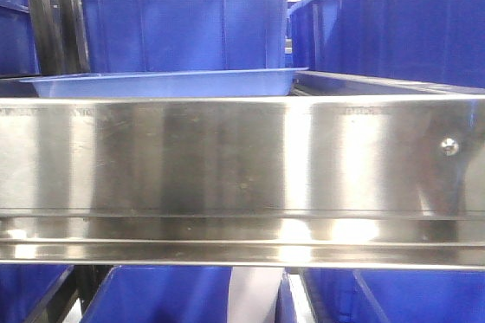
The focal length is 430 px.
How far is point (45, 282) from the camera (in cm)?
106.7
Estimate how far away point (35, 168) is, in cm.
24.4
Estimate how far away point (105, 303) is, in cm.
76.4
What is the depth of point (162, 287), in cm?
87.2
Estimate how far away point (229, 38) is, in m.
0.70
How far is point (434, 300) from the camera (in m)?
0.87
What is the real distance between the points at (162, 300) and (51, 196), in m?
0.67
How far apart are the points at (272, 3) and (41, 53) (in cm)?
60.5
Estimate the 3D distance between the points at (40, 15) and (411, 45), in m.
0.81
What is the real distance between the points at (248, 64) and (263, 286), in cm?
40.6
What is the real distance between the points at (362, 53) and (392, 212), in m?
0.59
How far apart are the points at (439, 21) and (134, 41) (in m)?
0.45
